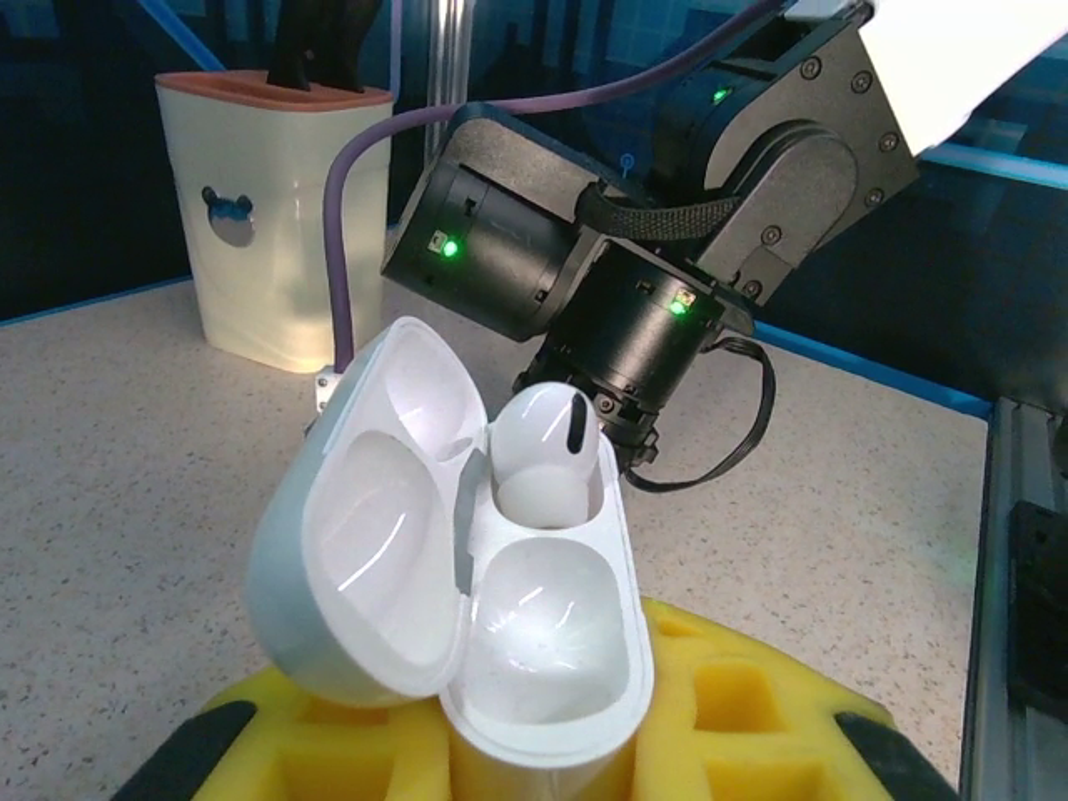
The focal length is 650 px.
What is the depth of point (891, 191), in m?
0.212
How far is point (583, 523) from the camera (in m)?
0.085
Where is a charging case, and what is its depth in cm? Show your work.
Location: (394, 588)
Edge pixels: (294, 464), (653, 679)
Size in pixels = √((653 - 294)² + (679 - 464)²) = 418 px
True size ≈ 3.9 cm
Distance = focal length × true size / size in pixels = 650 × 3.9 / 418 = 6.1 cm
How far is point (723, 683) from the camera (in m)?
0.067
